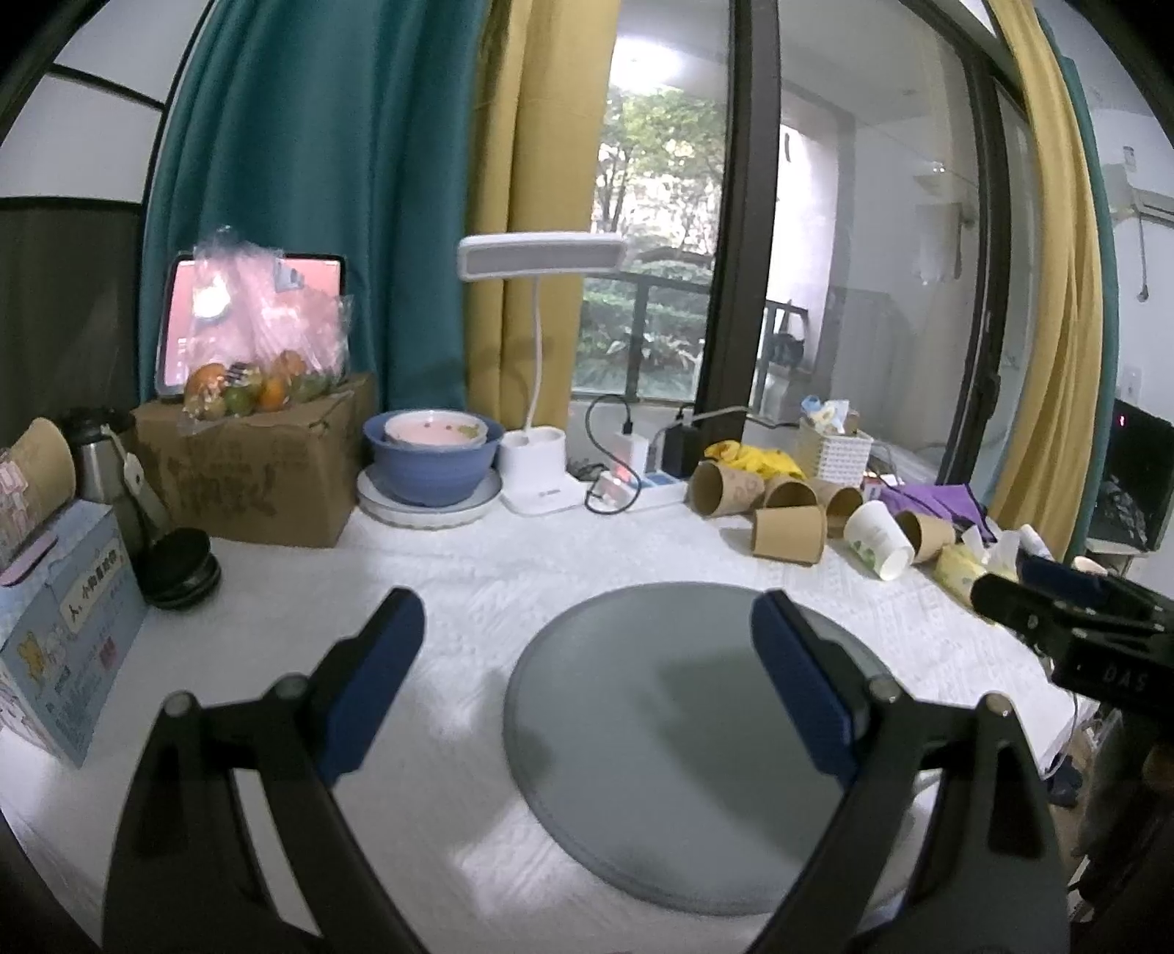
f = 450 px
The brown cup at (719, 492) has a width of 63 mm.
Measured along its longest side, the brown cup at (719, 492) is about 93 mm.
The distance between the lens and the white cup at (874, 534) is 445 mm.
